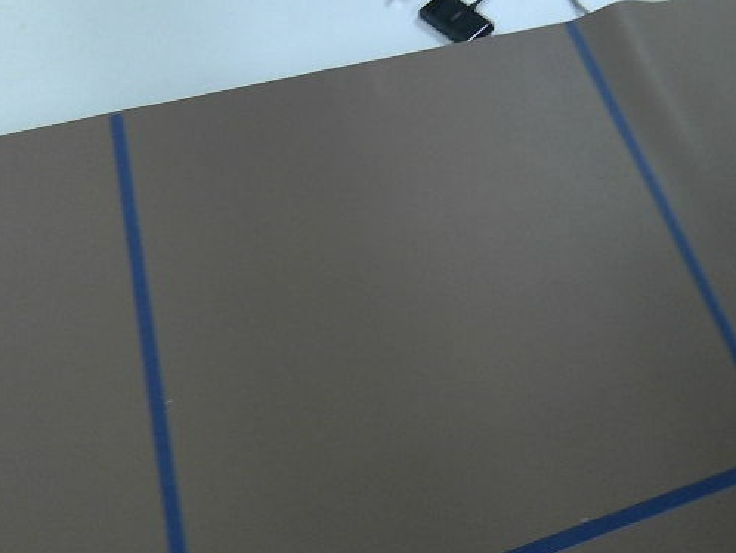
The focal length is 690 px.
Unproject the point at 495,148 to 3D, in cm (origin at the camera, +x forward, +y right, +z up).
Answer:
(56.0, 10.6, 10.6)

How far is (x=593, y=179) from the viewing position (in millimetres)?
552

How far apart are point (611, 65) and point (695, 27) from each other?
10.2cm

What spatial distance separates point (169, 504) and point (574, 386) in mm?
283

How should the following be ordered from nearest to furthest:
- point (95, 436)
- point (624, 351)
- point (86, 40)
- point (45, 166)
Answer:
point (95, 436), point (624, 351), point (45, 166), point (86, 40)

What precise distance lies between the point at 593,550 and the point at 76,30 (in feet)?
2.247

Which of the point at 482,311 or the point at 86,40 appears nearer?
the point at 482,311

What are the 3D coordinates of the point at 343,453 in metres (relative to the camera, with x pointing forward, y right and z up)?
(0.463, -0.016, -0.117)

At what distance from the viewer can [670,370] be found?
49.1 cm

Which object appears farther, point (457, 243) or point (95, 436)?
point (457, 243)

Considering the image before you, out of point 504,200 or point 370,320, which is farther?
point 504,200

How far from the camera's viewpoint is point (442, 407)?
476 mm

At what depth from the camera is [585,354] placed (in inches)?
19.46

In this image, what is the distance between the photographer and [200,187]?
0.538m

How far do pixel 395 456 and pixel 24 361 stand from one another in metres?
0.259

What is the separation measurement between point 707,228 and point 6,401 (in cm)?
53.0

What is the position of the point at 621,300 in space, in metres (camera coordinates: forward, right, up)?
(0.511, 0.192, -0.019)

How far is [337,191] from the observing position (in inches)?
21.28

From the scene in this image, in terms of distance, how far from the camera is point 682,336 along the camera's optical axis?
0.501 m

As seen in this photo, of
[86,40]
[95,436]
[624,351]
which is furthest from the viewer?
[86,40]

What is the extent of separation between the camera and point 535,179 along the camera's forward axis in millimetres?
550

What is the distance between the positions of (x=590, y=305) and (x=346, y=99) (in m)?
0.260

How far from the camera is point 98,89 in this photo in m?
0.694
